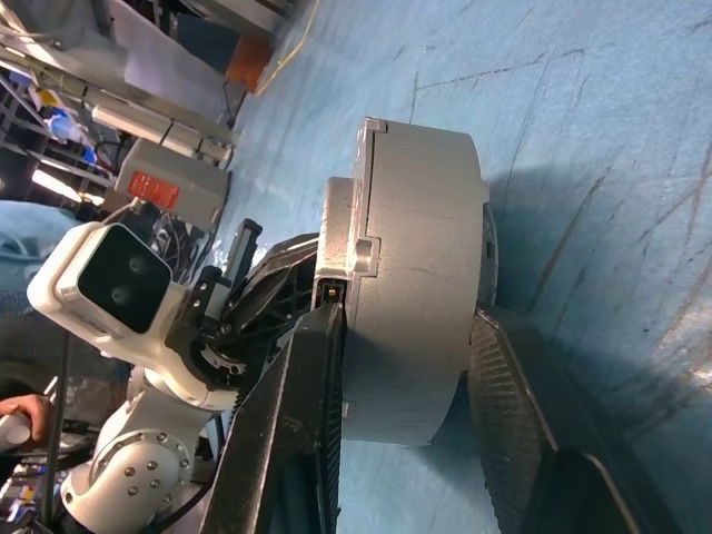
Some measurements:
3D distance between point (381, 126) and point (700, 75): 7 centimeters
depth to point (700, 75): 10 centimeters
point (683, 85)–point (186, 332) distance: 20 centimeters
